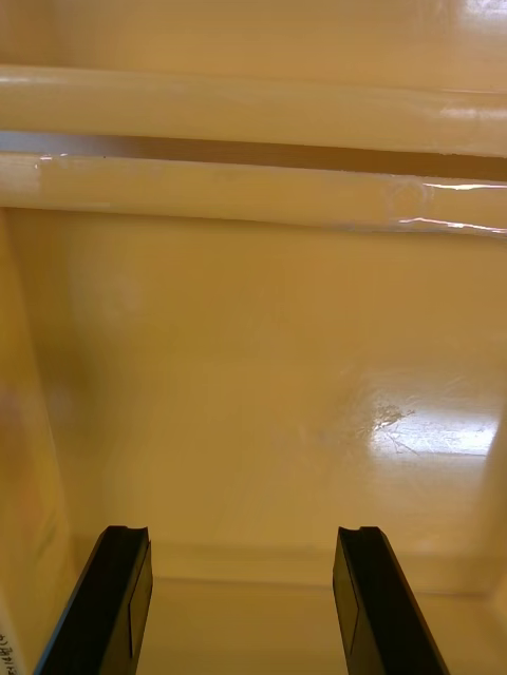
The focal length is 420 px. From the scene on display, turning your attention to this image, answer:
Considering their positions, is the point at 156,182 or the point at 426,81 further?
the point at 426,81

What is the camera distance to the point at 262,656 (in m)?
0.266

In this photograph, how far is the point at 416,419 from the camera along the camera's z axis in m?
0.231

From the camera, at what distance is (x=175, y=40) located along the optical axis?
0.154m

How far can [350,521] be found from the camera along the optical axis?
0.878 ft

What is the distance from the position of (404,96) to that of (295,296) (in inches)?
4.13

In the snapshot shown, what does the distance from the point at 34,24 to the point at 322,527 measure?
0.975 ft

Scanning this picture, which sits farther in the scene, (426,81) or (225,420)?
(225,420)

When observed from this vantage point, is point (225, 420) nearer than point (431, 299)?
No

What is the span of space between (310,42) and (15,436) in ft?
0.719

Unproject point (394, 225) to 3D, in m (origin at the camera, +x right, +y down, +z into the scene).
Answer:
(0.043, -0.032, 0.119)

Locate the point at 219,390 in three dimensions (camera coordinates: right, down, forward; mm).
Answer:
(-14, 29, 224)

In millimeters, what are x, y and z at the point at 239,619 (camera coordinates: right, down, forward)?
(-4, 193, 281)

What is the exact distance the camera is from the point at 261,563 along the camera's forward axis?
0.287 m

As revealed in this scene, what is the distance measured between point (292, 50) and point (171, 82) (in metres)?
0.075

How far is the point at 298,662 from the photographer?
0.265 metres

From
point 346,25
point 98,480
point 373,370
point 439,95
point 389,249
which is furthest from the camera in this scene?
point 98,480

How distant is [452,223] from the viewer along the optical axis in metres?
0.118

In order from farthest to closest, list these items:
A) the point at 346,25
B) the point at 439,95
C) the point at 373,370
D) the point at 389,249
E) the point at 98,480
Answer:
the point at 98,480
the point at 373,370
the point at 389,249
the point at 346,25
the point at 439,95

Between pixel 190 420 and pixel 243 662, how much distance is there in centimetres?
16.7

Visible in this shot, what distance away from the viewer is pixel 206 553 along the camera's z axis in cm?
28.3

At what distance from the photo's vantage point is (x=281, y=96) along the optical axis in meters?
0.106

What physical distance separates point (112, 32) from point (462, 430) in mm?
253
